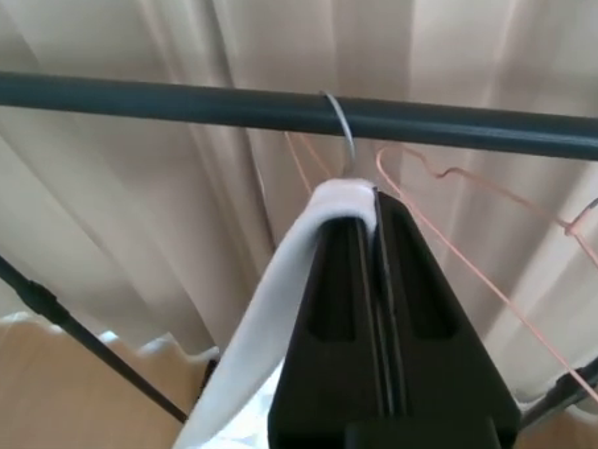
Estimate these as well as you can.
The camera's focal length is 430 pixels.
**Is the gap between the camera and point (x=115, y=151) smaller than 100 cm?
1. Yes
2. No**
1. Yes

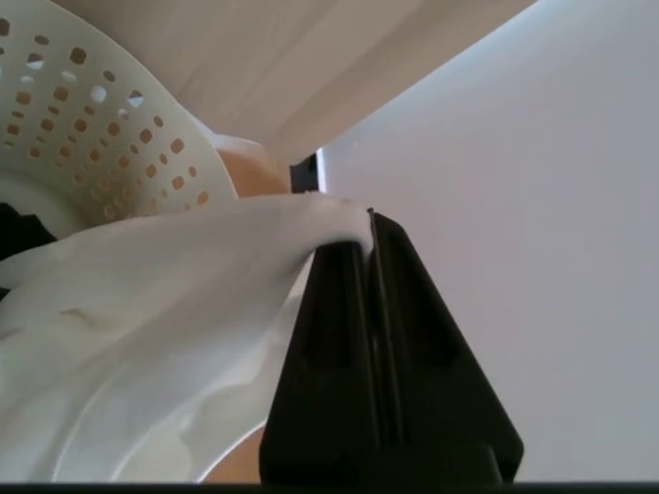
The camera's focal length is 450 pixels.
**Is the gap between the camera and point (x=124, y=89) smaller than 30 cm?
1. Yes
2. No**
2. No

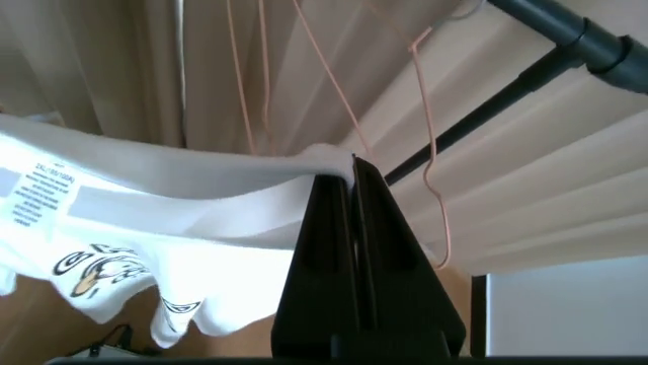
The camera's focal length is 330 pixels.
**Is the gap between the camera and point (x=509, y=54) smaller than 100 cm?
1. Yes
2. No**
1. Yes

